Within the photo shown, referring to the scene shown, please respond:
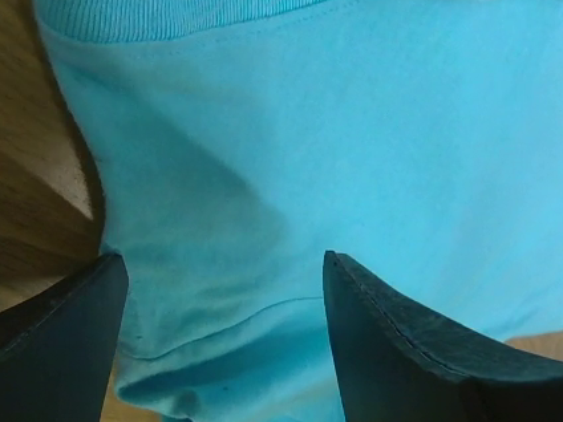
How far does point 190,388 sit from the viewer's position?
18.2 centimetres

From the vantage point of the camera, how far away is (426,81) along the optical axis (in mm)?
180

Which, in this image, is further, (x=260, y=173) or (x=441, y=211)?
(x=441, y=211)

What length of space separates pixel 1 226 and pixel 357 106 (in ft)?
0.360

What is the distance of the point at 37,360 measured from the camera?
0.088m

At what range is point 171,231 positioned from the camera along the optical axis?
0.149 metres

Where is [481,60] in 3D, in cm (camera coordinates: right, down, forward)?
(7.1, -5.4, 19.0)

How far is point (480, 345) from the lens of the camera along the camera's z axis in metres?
0.084

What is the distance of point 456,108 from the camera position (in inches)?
7.77

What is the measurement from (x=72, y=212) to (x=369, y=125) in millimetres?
99

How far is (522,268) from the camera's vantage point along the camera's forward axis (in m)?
0.319

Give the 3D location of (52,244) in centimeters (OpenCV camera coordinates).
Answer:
(-6.1, 0.9, 13.4)

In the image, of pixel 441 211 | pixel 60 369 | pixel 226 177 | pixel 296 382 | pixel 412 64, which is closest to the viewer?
pixel 60 369

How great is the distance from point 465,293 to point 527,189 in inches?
2.61

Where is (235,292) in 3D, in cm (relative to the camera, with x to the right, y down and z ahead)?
(-1.6, 2.7, 17.4)

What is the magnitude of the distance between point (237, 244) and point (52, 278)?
5.6cm

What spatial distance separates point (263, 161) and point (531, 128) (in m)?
0.143

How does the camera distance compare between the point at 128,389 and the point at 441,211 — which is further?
the point at 441,211

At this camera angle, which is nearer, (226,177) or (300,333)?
(226,177)

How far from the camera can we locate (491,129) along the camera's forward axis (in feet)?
0.717

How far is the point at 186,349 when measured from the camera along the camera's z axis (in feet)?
0.583

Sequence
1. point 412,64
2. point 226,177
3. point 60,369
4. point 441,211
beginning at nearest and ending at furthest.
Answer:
point 60,369, point 226,177, point 412,64, point 441,211

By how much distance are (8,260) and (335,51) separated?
0.347 feet
